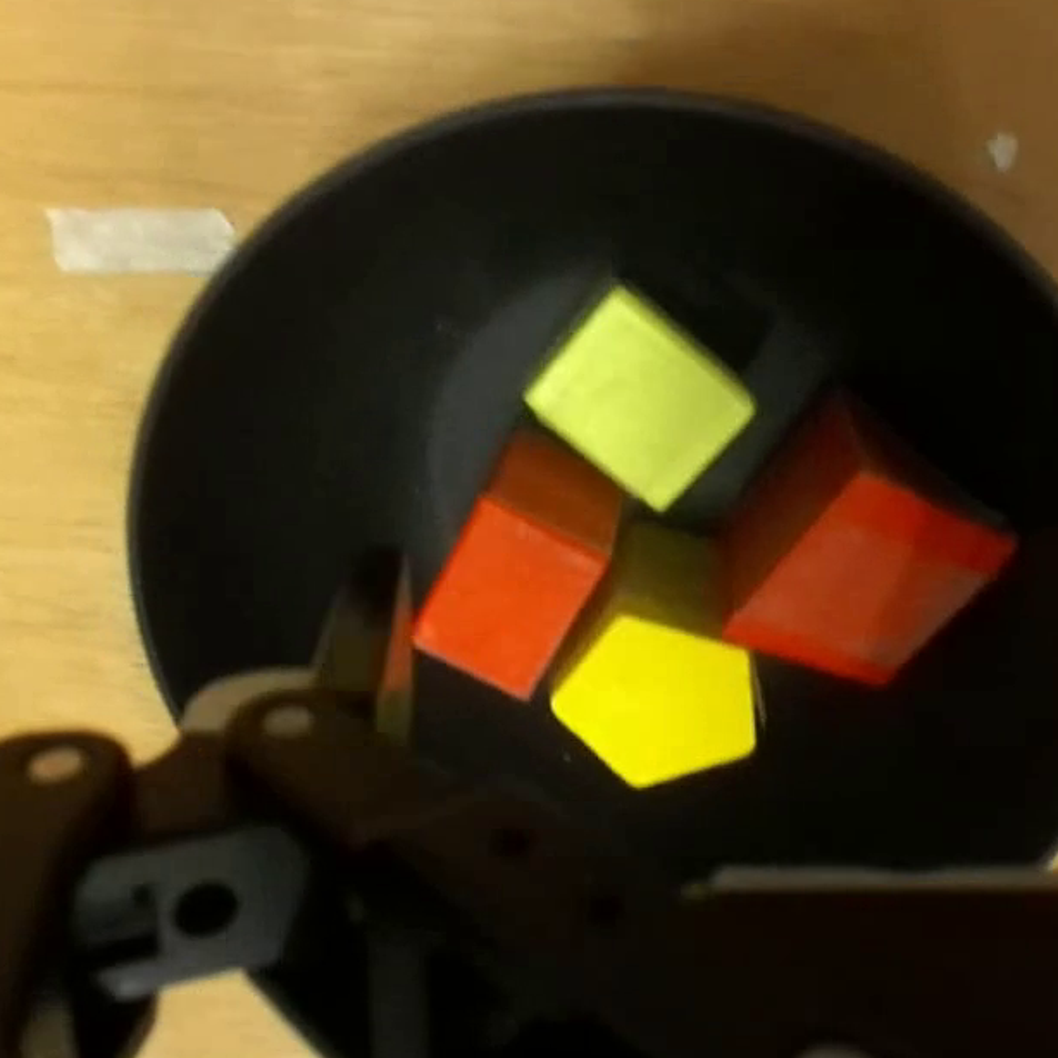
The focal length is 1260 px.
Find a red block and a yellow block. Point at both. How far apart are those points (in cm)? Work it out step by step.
Red block: pixel (509, 593), depth ≈ 23.9 cm
Yellow block: pixel (633, 392), depth ≈ 22.8 cm
Difference across the image ≈ 4.4 cm
Depth difference = 23.9 - 22.8 = 1.1 cm
Distance = √(difference across the image² + depth difference²) = √(4.4² + 1.1²) = 4.5 cm
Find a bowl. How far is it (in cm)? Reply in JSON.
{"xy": [386, 309], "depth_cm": 24.3}
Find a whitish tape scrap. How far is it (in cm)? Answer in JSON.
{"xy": [111, 240], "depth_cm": 26.6}
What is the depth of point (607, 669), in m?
0.240
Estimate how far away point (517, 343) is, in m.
0.259
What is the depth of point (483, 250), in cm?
24.3
